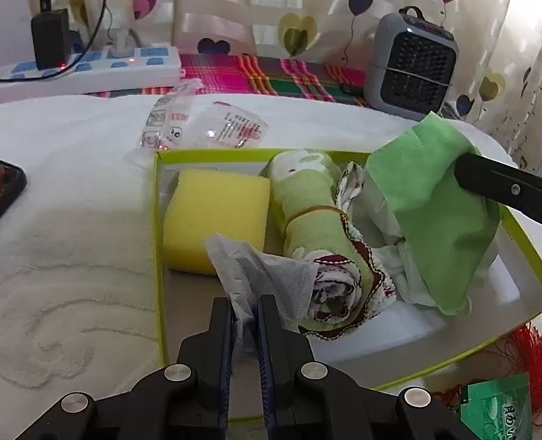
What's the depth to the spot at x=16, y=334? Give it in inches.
4.9

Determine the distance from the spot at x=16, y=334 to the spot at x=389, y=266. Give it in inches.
8.2

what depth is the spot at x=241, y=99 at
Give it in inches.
12.9

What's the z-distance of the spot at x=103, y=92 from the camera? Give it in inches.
12.3

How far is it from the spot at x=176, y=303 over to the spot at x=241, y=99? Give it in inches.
9.4

